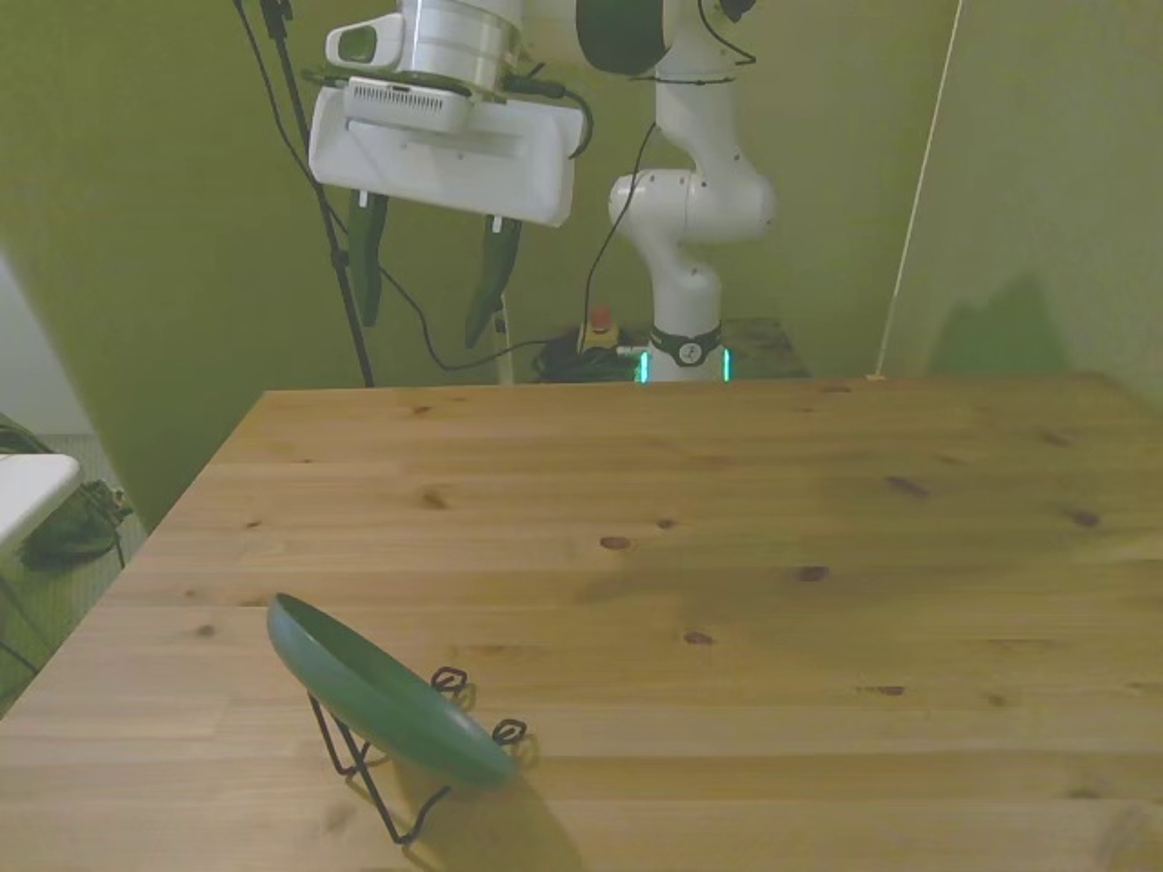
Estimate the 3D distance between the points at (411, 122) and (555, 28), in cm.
13.2
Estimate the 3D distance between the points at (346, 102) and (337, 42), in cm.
3.8
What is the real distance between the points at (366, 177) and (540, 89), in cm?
14.2
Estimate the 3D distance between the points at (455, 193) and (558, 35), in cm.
15.0
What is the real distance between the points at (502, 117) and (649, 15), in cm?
13.3
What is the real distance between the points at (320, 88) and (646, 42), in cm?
23.8
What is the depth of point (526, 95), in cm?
49.1
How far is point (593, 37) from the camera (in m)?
0.519
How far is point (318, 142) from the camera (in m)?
0.521
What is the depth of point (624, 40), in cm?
51.2
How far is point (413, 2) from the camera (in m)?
0.460
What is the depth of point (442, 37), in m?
0.459
